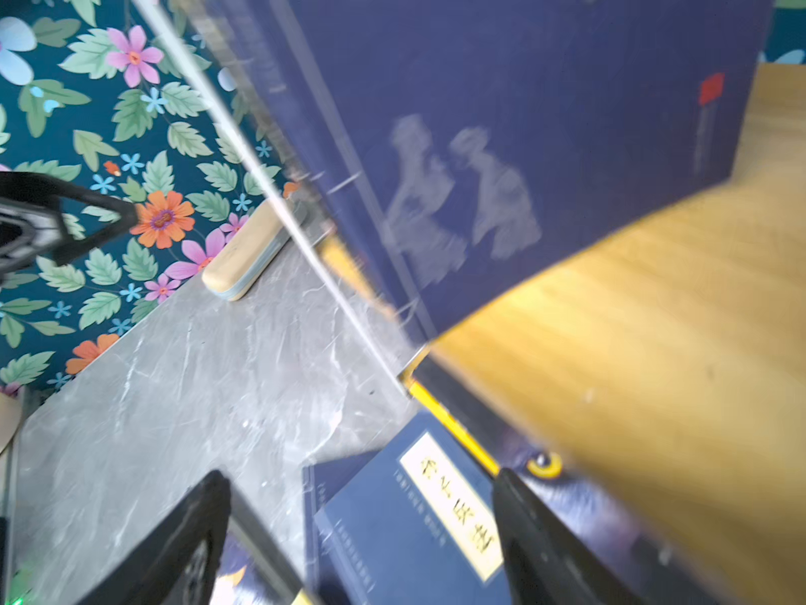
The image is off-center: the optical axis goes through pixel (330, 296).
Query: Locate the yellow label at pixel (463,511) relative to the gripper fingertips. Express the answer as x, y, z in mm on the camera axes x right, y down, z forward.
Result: 81, 104, 161
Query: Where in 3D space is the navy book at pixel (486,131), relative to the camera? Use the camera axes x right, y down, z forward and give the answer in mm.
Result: 40, -46, 106
